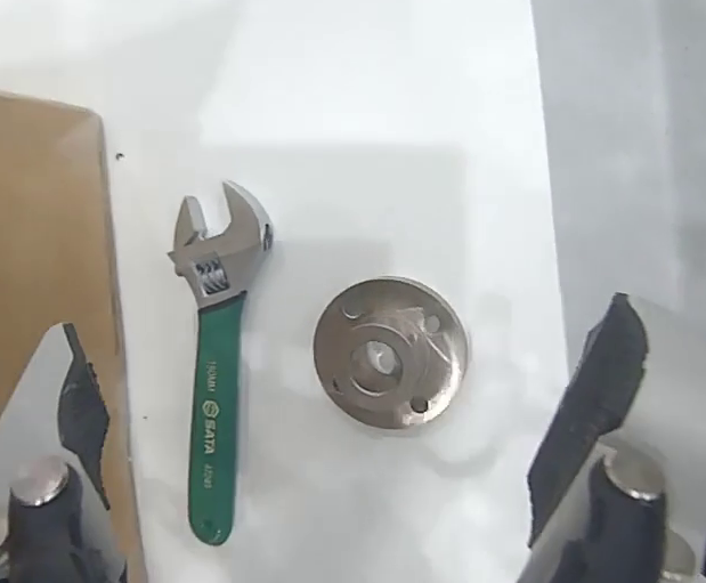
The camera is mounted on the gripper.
**What's the distance from my viewpoint to the spot at pixel (602, 540) (inches)?**
2.8 inches

**From this vantage point, how far off is the spot at pixel (139, 180) (inches)?**
8.9 inches

**Tell me the distance between the camera and the spot at pixel (149, 155). Report lengths in inches.**
8.8 inches

**What is the distance between the camera and the spot at pixel (275, 348) (inches)?**
8.6 inches

